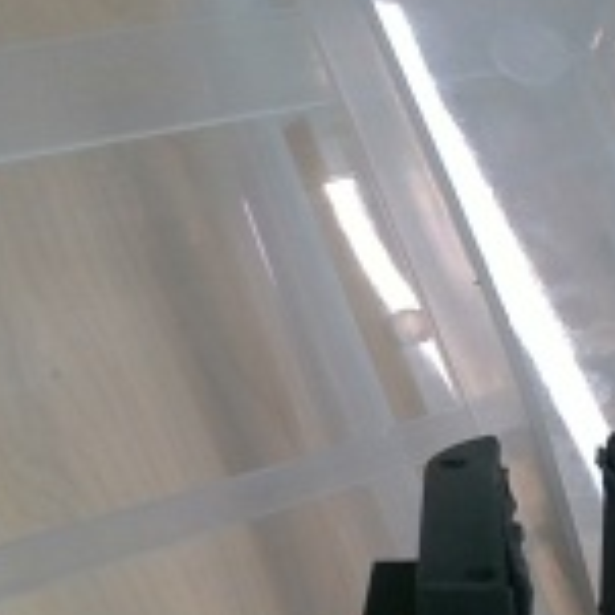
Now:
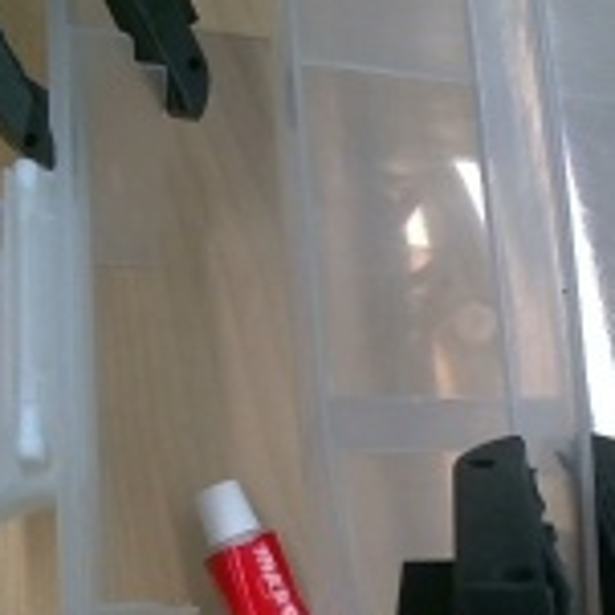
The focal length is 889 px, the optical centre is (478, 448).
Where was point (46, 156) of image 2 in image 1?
moved
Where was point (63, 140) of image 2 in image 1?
moved
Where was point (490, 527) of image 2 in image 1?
on the gripper
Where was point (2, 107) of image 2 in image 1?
moved
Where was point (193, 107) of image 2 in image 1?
moved
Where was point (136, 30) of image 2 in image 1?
moved
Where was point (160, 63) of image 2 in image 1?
moved
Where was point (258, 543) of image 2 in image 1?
out of view
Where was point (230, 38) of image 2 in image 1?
out of view
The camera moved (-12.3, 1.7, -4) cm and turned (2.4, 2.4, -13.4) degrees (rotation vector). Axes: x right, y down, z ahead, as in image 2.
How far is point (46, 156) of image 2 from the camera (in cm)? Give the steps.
In image 1: it moved, so can't triangulate
Depth ≈ 19.2 cm
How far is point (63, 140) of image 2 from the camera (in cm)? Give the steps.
In image 1: it moved, so can't triangulate
Depth ≈ 18.0 cm
